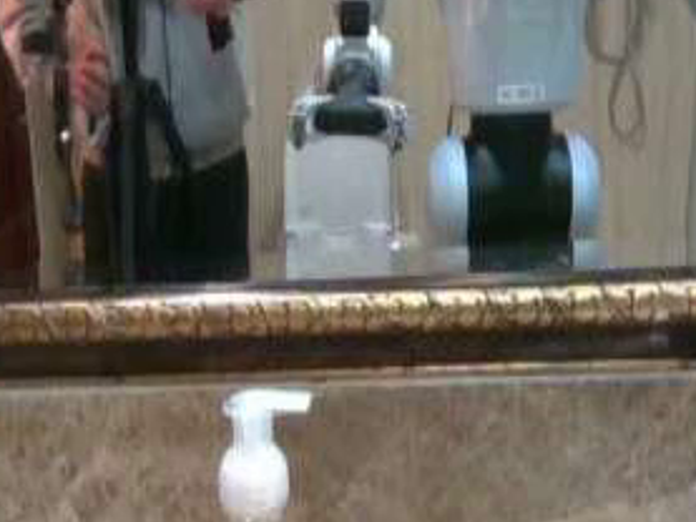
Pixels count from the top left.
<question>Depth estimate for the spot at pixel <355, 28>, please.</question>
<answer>Around 76.6 cm.</answer>
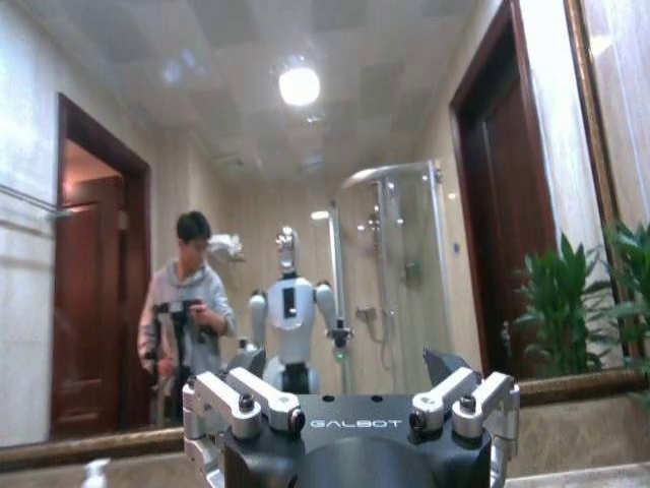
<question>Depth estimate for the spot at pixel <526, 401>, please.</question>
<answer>Around 59.8 cm.</answer>
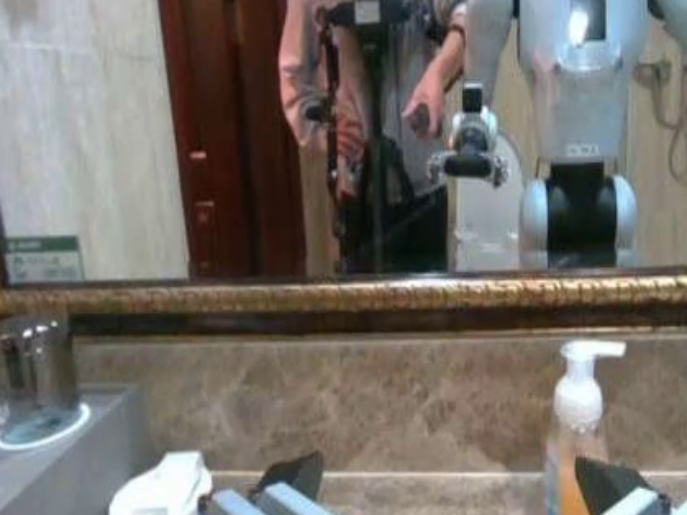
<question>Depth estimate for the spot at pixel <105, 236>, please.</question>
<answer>Around 77.4 cm.</answer>
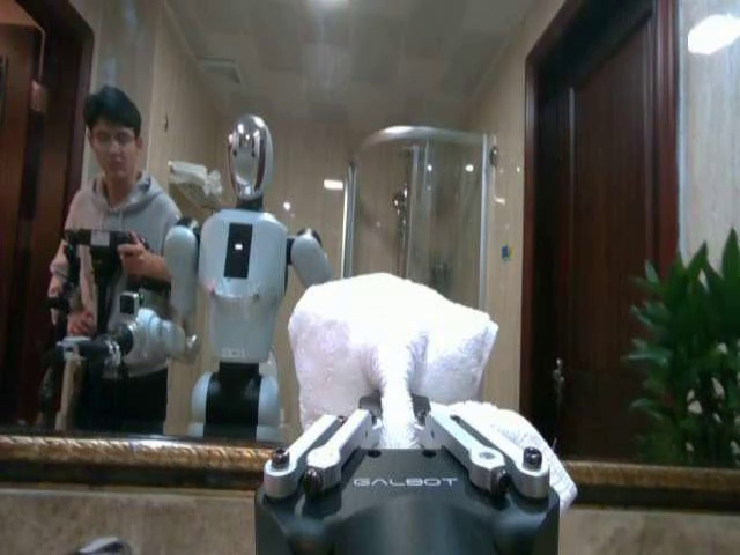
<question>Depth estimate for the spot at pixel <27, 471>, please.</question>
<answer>Around 33.2 cm.</answer>
